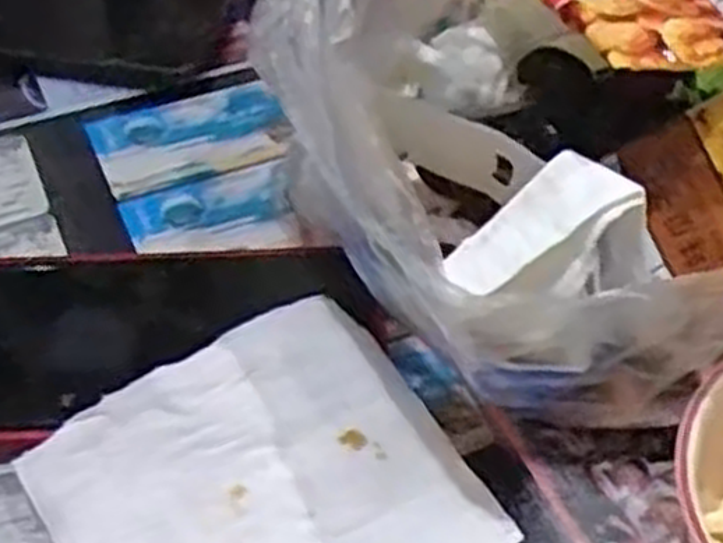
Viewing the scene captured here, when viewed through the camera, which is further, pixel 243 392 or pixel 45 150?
pixel 45 150

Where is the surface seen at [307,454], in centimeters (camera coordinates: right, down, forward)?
(-1.7, 5.9, 35.6)

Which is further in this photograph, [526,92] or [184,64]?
[184,64]

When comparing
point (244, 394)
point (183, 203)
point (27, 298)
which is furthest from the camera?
point (183, 203)

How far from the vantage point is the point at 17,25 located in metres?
0.526

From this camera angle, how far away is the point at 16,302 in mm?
401

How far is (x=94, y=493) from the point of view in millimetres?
344

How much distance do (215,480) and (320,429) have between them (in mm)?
38

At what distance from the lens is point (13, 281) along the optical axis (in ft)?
1.337

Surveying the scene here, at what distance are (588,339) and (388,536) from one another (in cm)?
9.2

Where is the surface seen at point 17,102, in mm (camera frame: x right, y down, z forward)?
(-156, -76, 496)

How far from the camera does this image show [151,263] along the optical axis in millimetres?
407

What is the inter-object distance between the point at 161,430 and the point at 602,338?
5.72 inches

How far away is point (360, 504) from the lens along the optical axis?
0.348 metres

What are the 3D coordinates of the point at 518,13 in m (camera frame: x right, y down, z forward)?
(0.060, -0.099, 0.424)

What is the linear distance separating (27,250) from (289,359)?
0.127 meters

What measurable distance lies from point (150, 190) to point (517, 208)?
186 mm

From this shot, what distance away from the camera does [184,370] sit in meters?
0.366

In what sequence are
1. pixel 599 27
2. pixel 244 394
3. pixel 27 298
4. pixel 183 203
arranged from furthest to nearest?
1. pixel 183 203
2. pixel 27 298
3. pixel 244 394
4. pixel 599 27

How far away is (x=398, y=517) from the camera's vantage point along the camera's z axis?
0.347 metres

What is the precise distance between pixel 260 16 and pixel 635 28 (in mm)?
116

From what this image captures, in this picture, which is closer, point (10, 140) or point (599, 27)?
point (599, 27)

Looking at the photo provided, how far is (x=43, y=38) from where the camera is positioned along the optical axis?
1.721ft
